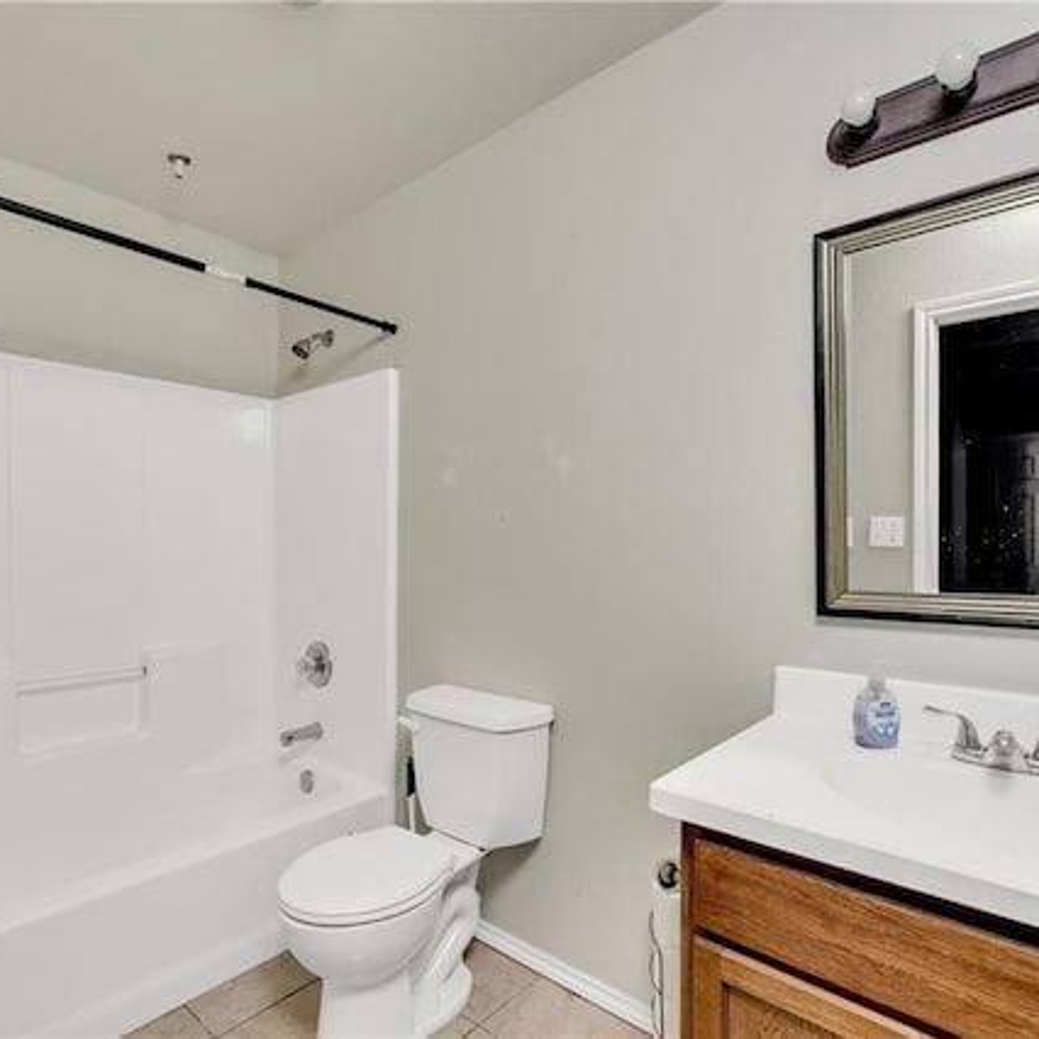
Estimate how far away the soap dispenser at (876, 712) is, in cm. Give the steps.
Edge pixels: (876, 675), (876, 749)
True span: about 13.3 cm
Span in the image = 749 - 675 = 74 px
Focal length: about 680 px
Depth = focal length * true span / span in the image = 680 * 13.3 / 74 = 122.2 cm
